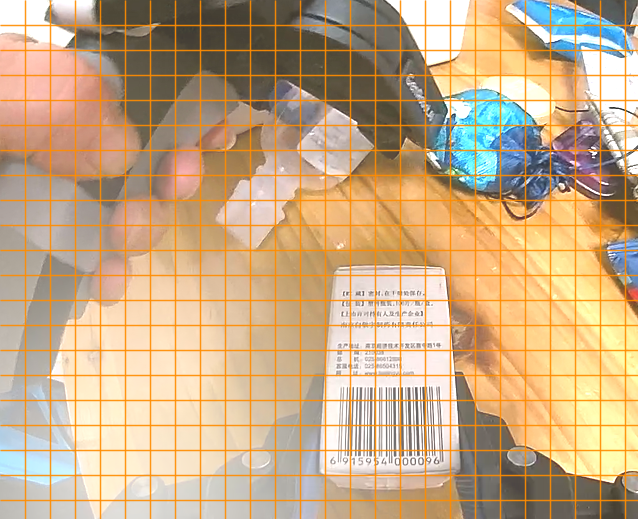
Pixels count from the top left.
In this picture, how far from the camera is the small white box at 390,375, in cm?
about 9.1 cm

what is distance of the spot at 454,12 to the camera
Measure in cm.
about 22.8 cm

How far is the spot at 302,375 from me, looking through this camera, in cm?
about 15.2 cm

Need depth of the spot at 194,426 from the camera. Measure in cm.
about 14.8 cm

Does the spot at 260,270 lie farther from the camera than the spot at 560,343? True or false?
true

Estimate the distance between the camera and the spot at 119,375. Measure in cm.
about 16.9 cm

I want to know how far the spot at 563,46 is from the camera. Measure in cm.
about 23.0 cm

